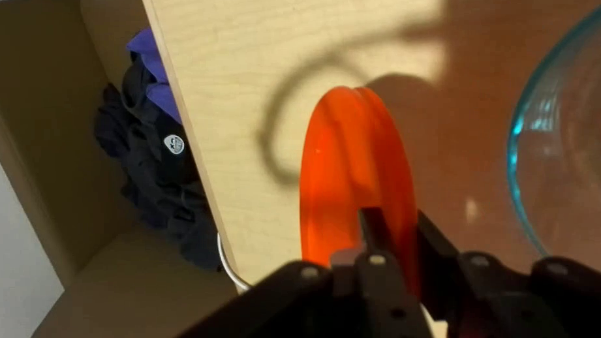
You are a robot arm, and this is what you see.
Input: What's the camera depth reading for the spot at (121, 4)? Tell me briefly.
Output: The camera is 37.8 inches from the spot at (121, 4).
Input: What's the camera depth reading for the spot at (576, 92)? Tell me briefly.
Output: The camera is 9.4 inches from the spot at (576, 92).
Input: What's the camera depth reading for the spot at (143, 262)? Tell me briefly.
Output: The camera is 38.6 inches from the spot at (143, 262).
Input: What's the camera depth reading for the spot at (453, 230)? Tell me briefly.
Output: The camera is 12.7 inches from the spot at (453, 230).
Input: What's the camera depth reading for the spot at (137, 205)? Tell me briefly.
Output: The camera is 40.7 inches from the spot at (137, 205).
